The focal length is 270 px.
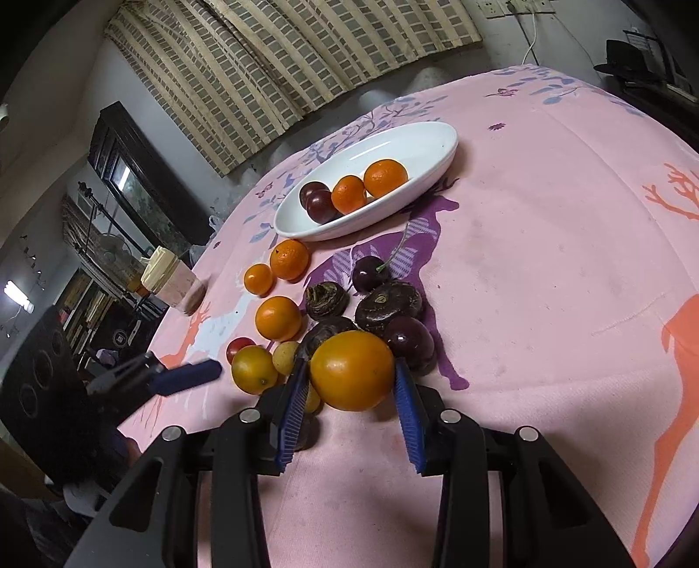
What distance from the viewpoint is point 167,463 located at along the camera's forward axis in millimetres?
51

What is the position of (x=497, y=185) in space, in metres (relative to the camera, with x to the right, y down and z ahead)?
(0.126, -0.097, 0.193)

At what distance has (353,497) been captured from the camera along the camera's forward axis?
0.110 m

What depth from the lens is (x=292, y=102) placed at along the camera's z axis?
0.843 meters

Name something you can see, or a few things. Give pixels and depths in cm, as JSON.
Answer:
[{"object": "orange", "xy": [352, 369], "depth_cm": 10.5}, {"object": "tablecloth", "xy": [545, 271], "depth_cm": 12.7}]

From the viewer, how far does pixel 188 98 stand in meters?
0.888

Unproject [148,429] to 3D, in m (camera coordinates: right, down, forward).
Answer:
(-0.295, 0.191, 0.273)

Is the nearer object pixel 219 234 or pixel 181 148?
pixel 219 234

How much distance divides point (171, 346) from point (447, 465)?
47.0 centimetres

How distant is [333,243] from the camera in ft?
0.888

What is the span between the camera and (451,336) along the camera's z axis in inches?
5.61

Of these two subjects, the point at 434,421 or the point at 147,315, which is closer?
the point at 434,421

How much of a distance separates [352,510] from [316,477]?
31mm

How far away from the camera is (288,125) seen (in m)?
0.883

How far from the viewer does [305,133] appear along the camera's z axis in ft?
3.560

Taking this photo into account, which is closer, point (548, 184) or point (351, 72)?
point (548, 184)

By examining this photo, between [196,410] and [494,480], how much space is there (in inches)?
10.89

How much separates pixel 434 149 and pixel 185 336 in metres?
0.460
